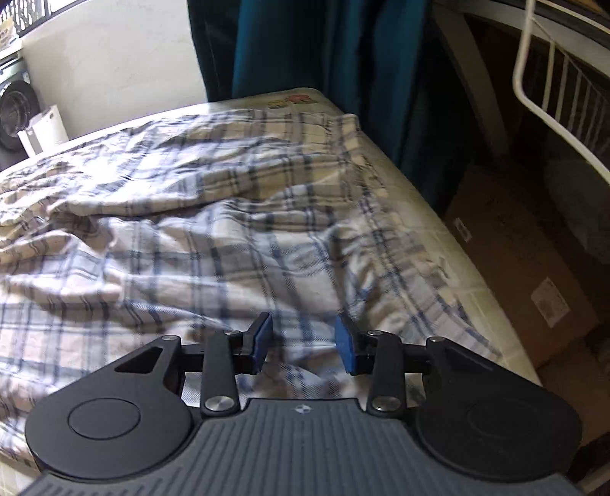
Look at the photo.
is the spot at 379,42 behind the spot at 460,100 depth-wise
Return JSON.
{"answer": false}
What depth would a depth sensor at the camera report for the spot at 309,299 (mm)? Return JSON.
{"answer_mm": 183}
From the camera, how far is the spot at 452,124 (mm)? Return JSON.
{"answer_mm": 404}
Looking at this photo, what's the depth of the spot at 95,243 (mm)? Return JSON.
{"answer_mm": 214}
Which object, the spot at 71,202 or the spot at 296,326, has more distance to the camera? Return JSON.
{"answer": "spot at 71,202"}
